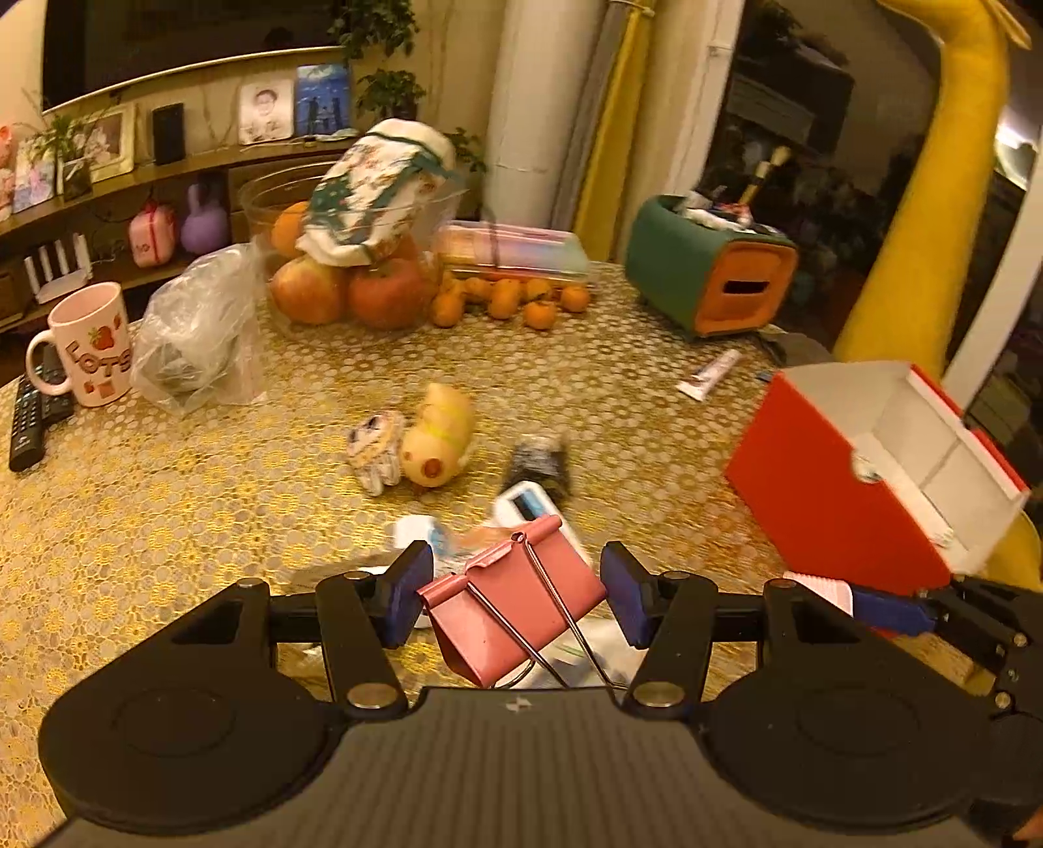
**Question:** A robot ignoring depth compares the image sizes of the pink binder clip and the yellow plush toy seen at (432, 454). Would it underestimate or overestimate the true size of the yellow plush toy relative to the pink binder clip? Answer in JSON.
**Answer:** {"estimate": "underestimate"}

**Question:** If depth is the z coordinate along the optical axis, pointing away from the lens, is the depth of the yellow plush toy lower than that of the pink binder clip? Answer in JSON.
**Answer:** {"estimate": "no"}

